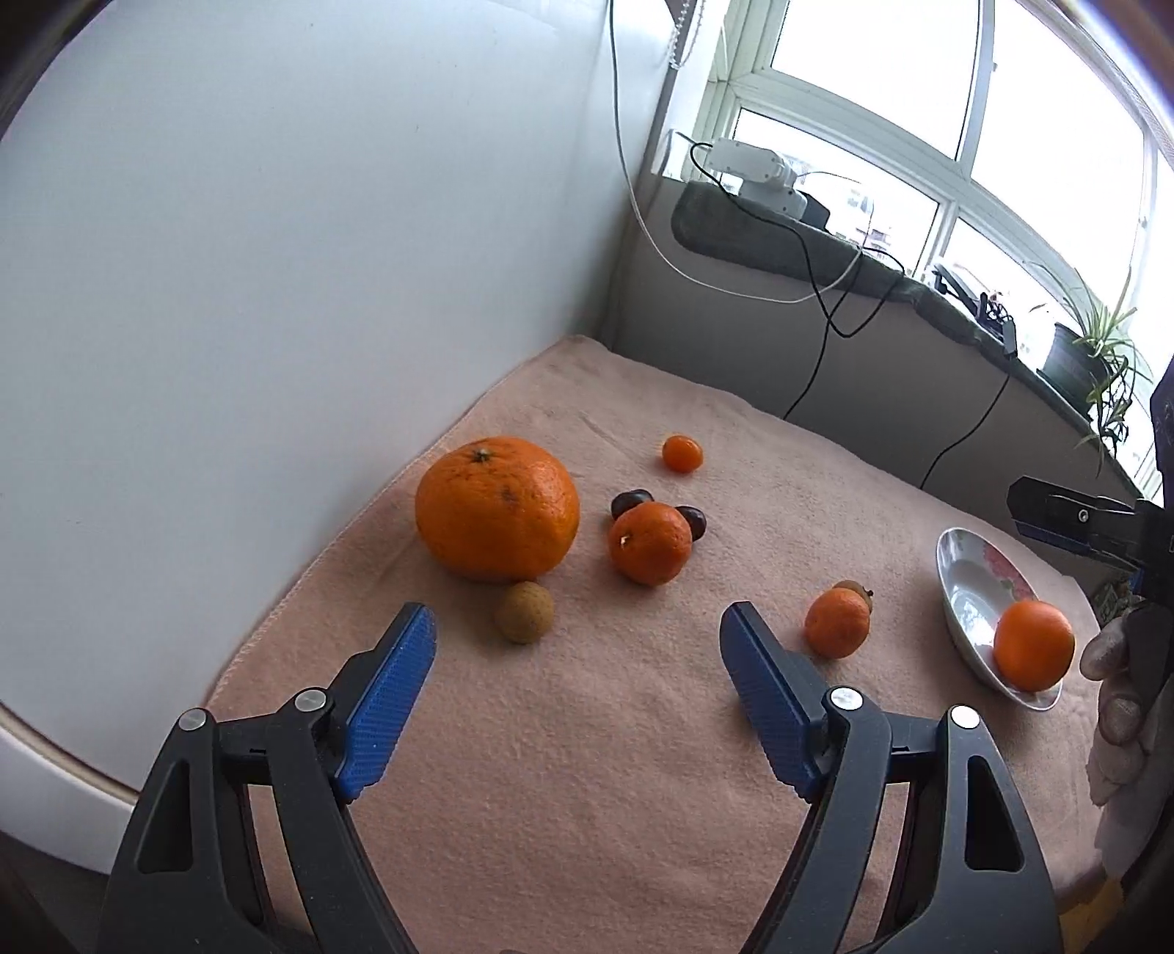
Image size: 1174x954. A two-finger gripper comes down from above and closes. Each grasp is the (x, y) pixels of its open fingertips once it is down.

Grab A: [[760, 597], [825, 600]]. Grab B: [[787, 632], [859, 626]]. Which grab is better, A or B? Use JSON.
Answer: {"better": "B", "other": "slips"}

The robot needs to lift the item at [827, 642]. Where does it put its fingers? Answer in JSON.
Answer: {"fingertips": [[774, 594], [878, 646]]}

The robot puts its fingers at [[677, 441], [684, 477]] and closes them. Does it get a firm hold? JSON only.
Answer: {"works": true}

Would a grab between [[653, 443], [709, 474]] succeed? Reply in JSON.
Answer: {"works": true}

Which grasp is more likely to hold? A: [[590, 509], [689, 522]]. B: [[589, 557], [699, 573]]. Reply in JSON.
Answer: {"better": "B", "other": "slips"}

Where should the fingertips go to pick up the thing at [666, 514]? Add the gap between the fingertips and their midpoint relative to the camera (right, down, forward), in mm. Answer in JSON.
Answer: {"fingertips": [[589, 526], [699, 580]], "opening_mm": 62, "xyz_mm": [33, 33, 225]}

